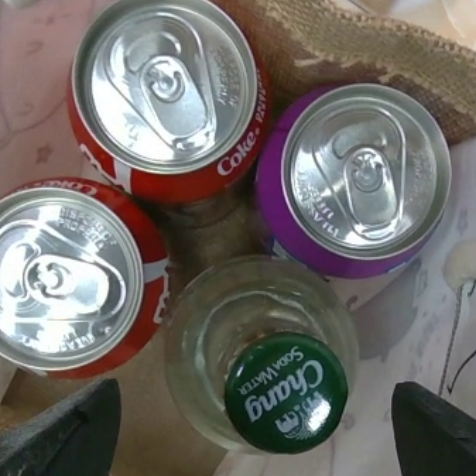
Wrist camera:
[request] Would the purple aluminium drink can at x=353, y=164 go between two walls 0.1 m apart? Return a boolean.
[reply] true
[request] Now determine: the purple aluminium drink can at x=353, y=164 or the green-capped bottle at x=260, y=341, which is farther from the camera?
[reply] the purple aluminium drink can
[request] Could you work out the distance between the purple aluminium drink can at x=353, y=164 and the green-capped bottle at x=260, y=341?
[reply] ~0.078 m
